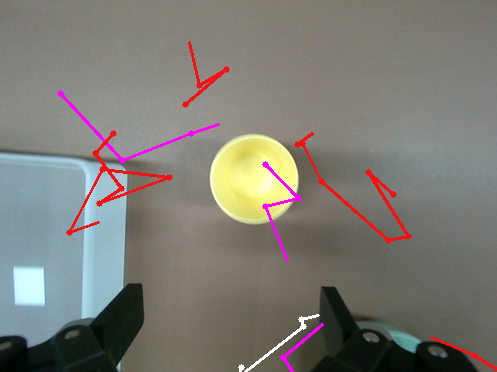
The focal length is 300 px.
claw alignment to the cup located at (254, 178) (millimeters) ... right by 14 / up by 58
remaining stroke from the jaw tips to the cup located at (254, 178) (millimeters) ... 186
